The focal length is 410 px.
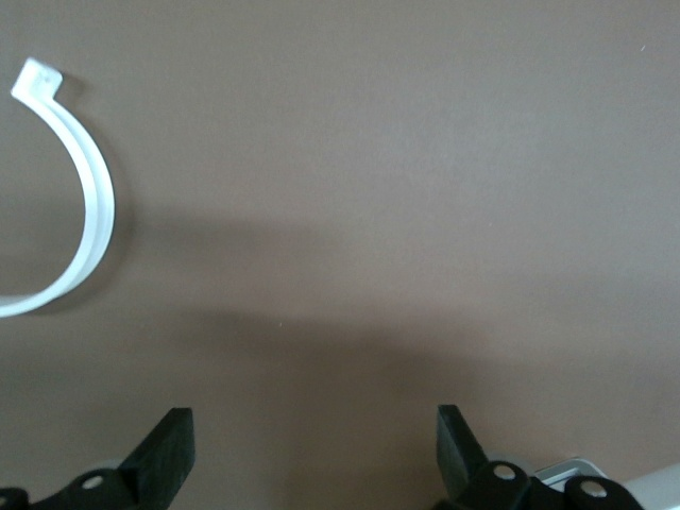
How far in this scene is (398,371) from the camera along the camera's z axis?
13.02 inches

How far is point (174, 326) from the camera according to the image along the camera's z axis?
31.0 centimetres

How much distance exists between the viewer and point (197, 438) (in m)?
0.329

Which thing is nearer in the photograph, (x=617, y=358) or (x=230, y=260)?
(x=230, y=260)

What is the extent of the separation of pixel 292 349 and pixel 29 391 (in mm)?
203

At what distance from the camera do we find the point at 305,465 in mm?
341

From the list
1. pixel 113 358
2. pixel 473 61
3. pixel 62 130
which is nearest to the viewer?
pixel 62 130

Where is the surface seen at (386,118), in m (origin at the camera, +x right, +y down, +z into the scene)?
(0.030, -0.100, 0.292)

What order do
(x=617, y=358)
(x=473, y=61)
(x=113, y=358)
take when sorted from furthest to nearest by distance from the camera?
(x=617, y=358) > (x=113, y=358) > (x=473, y=61)

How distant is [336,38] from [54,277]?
26.3 centimetres

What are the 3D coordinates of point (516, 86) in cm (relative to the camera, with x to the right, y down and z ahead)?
(12.5, -12.5, 29.4)

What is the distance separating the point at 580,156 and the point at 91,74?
0.352 meters

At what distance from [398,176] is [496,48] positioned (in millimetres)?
112

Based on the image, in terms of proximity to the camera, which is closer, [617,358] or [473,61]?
[473,61]

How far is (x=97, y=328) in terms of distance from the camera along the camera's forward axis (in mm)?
306

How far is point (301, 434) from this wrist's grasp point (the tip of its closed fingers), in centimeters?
19.0

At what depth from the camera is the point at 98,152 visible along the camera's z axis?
0.913 ft

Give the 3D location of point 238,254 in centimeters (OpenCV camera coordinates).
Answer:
(-7.7, -0.4, 30.3)

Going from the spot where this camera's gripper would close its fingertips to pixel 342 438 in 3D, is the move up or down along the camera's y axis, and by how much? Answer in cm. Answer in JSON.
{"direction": "down", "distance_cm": 8.5}

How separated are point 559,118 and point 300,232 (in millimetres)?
208

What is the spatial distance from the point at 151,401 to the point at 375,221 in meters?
0.223

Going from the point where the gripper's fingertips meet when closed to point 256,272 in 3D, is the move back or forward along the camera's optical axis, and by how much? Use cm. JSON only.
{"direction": "forward", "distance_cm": 14.3}

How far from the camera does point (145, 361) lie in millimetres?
314

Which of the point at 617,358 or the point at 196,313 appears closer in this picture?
the point at 196,313

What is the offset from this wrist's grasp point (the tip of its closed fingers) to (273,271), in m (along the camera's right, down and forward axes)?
(-0.042, -0.053, 0.143)

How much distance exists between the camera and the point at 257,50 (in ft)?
0.911

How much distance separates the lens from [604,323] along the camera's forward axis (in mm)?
335
